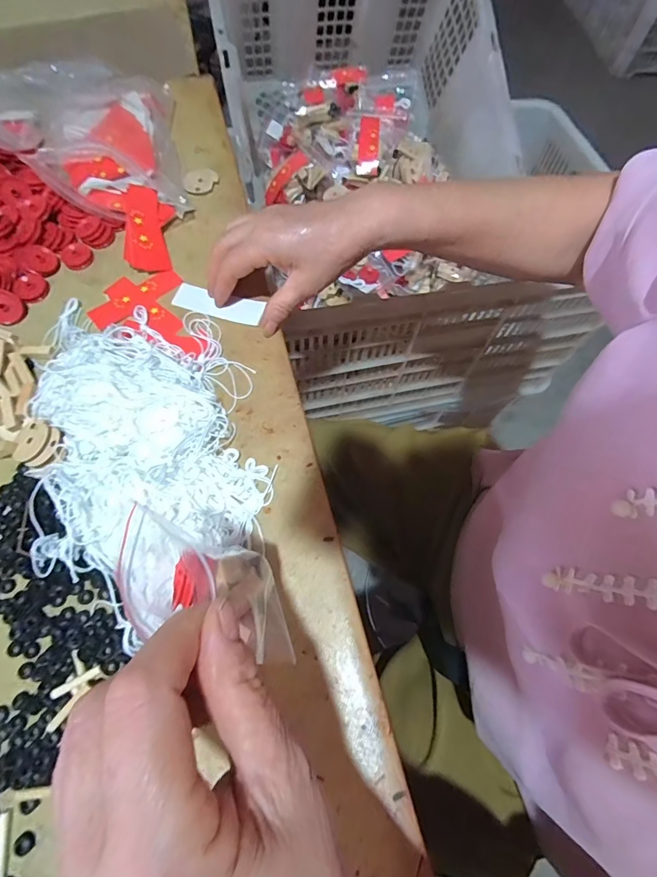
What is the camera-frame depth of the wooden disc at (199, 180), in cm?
43.2
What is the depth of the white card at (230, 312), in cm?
37.8
